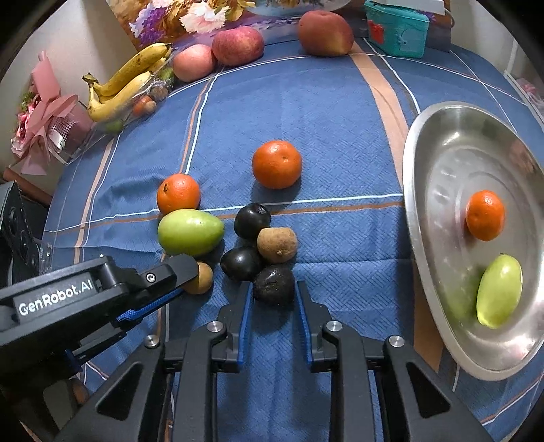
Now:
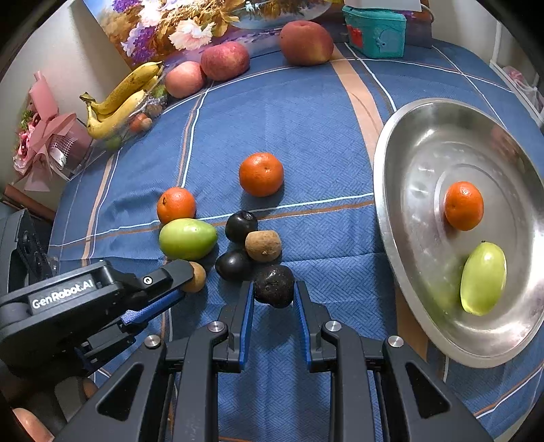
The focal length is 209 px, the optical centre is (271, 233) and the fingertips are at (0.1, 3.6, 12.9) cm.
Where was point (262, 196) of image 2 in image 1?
[278, 188]
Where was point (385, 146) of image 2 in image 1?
[414, 144]
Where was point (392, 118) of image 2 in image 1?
[420, 117]
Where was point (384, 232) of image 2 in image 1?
[414, 237]
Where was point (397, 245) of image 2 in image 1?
[425, 253]
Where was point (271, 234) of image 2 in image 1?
[288, 232]
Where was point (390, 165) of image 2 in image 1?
[418, 166]
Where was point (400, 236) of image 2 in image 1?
[426, 242]
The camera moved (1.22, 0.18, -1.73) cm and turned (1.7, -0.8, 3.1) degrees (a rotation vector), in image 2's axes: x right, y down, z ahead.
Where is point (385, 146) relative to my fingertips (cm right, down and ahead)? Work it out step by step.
In image 1: (414, 144)
Lens distortion: too large to triangulate
Depth: about 12.5 cm
Right of the camera: about 8.2 cm
Down from the camera: about -6.3 cm
From the fingertips = (right, down, depth) - fingertips = (8.2, -6.3, 12.5) - (0.1, 3.6, 12.9) = (8.1, -9.9, -0.4) cm
Would the fingertips close on that exact spot? no
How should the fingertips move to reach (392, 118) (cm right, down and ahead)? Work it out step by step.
In image 1: (420, 117)
Lens distortion: too large to triangulate
Depth: about 12.9 cm
Right of the camera: about 9.8 cm
Down from the camera: about -9.3 cm
From the fingertips = (right, down, depth) - fingertips = (9.8, -9.3, 12.9) - (0.1, 3.6, 12.9) = (9.7, -12.9, 0.0) cm
Would the fingertips close on that exact spot? no
